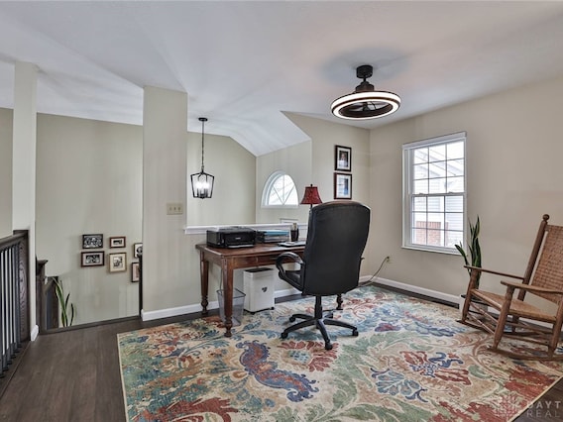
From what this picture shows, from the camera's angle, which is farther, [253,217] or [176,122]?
[253,217]

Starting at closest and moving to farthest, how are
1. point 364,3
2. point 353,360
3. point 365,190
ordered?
point 364,3 → point 353,360 → point 365,190

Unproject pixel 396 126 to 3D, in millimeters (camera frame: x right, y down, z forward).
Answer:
(1651, -1211, 4294)

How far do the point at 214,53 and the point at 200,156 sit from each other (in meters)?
2.89

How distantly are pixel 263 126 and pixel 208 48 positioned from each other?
7.23 ft

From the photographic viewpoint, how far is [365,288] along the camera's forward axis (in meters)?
4.21

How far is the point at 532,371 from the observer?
207 centimetres

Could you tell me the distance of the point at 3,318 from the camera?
2.22 m

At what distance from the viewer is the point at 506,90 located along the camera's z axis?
3.14 meters

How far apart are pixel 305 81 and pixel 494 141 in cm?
214

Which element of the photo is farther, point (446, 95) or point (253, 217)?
point (253, 217)

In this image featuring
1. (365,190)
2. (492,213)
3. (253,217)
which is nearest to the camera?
(492,213)

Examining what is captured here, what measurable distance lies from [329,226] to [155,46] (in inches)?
77.1

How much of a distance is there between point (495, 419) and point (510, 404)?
216 millimetres

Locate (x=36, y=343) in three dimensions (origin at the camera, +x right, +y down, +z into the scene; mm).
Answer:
(-2042, 1102, 2546)

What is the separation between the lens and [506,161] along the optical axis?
3.14 meters

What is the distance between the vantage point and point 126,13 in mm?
1971

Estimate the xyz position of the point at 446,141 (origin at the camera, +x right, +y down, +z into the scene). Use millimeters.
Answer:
(2024, -856, 3676)

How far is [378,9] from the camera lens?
1.90 meters

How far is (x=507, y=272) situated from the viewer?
10.3ft

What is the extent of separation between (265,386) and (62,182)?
395 centimetres

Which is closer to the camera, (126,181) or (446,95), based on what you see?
(446,95)

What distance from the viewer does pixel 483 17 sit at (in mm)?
1974
